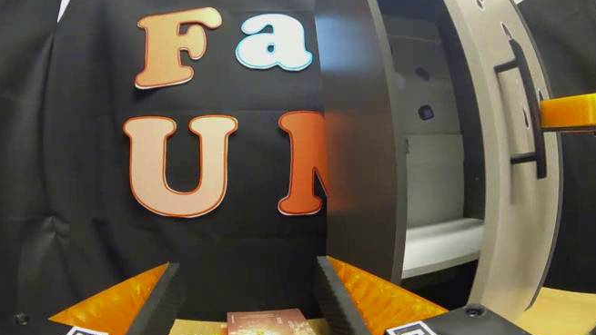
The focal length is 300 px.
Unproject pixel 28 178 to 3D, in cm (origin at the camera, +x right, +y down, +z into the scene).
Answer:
(-69.3, 6.5, 51.9)

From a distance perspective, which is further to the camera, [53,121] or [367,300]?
[53,121]

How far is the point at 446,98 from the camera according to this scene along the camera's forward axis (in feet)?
2.222

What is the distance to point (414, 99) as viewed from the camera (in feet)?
2.175

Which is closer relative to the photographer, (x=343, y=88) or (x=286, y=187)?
(x=343, y=88)

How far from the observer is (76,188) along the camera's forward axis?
0.642m

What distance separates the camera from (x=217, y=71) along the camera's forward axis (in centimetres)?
73.4

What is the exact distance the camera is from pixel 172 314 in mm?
119

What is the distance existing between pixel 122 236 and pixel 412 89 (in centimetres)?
90.1

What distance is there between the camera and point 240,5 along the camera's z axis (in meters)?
0.769

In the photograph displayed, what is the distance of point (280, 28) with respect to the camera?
77.6 cm

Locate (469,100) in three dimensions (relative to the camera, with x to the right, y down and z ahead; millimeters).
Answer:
(450, -173, 637)

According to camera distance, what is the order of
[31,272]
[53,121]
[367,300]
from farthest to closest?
1. [53,121]
2. [31,272]
3. [367,300]

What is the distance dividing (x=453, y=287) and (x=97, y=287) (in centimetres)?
98.2

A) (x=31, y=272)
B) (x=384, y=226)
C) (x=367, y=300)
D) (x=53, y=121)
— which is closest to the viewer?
(x=367, y=300)

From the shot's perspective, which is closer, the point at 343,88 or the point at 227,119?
the point at 343,88

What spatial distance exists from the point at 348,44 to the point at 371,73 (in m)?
0.122

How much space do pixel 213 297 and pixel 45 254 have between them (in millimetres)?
497

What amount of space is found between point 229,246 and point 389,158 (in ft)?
1.742

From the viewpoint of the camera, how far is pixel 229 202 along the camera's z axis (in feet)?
2.384

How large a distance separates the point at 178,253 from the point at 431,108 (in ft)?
2.582

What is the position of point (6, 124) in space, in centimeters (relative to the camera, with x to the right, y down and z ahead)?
(-71.9, -9.2, 44.2)

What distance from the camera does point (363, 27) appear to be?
396 mm
